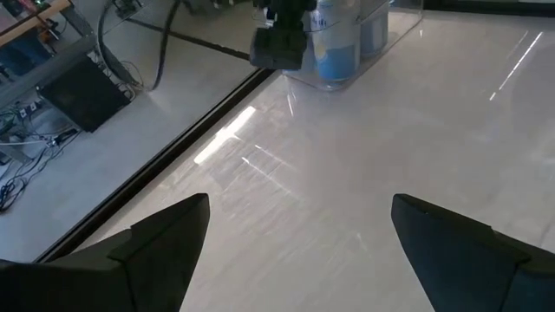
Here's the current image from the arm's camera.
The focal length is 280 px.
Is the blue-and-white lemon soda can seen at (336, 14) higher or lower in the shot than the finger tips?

higher

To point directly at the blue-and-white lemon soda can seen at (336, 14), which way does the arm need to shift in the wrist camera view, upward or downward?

up

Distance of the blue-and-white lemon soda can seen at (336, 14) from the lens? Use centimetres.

34.4

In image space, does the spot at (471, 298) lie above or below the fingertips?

below

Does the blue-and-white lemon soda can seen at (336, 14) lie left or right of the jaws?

right

